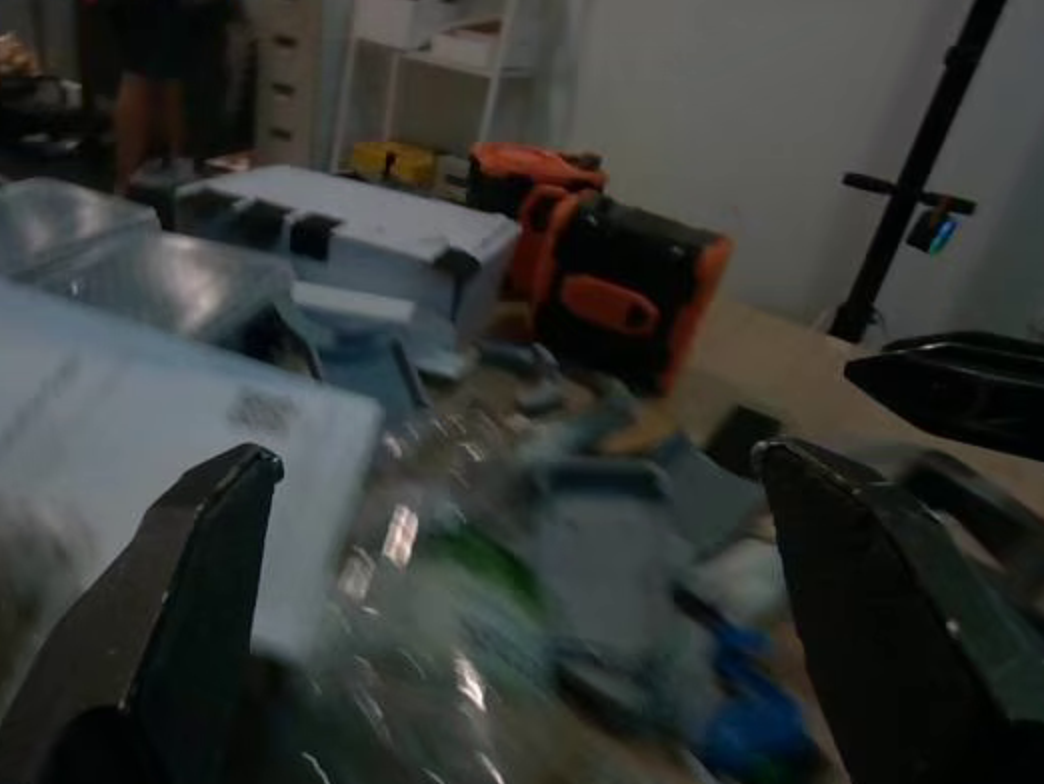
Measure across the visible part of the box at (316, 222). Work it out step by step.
Physical span ≈ 19.1 cm
Edge pixels: (197, 184), (501, 283)
Apparent span = √((501 - 197)² + (283 - 184)²) = 320 px
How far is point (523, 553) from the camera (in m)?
0.264
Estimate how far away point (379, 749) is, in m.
0.176
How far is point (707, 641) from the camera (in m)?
0.252
